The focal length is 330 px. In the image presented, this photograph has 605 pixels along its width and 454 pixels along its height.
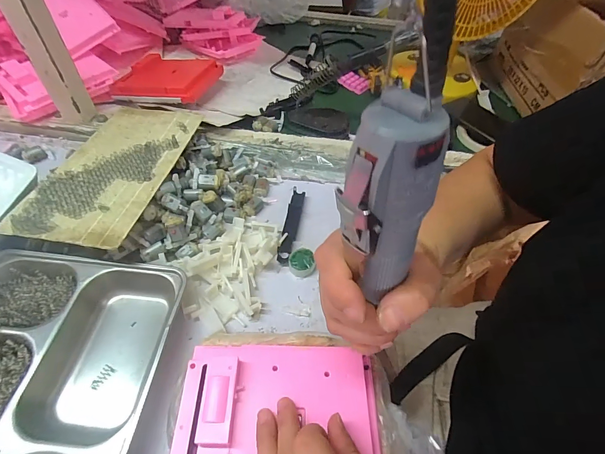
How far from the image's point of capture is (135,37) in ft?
2.21

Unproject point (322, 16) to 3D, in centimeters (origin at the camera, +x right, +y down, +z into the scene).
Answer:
(5.5, -56.1, 88.0)

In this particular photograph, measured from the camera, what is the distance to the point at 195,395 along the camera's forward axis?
0.26m

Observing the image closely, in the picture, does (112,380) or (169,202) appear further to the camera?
(169,202)

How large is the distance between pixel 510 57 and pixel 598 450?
0.65m

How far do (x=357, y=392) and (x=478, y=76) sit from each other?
66.2 cm

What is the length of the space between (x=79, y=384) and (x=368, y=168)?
0.35 metres

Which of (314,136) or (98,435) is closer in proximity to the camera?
(98,435)

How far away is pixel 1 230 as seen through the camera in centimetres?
34.3

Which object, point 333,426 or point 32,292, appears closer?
point 333,426

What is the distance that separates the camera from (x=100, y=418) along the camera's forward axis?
0.30 metres

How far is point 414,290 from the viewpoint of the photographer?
18.5 cm

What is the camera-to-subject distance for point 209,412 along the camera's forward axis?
0.24 meters

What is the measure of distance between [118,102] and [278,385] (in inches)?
22.27

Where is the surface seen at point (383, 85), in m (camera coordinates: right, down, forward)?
(0.161, -0.282, 0.657)

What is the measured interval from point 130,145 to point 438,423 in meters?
0.51

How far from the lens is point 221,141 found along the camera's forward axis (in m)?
0.53

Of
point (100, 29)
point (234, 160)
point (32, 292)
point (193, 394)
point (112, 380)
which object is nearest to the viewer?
point (193, 394)

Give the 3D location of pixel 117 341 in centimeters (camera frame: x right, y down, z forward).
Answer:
(-19.4, 12.0, 34.6)

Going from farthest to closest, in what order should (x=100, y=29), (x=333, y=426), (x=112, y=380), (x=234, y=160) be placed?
(x=100, y=29) → (x=234, y=160) → (x=112, y=380) → (x=333, y=426)

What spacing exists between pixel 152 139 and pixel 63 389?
1.036 ft

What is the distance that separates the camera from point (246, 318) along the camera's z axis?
36.8cm

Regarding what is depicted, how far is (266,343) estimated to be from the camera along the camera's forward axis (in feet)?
1.01
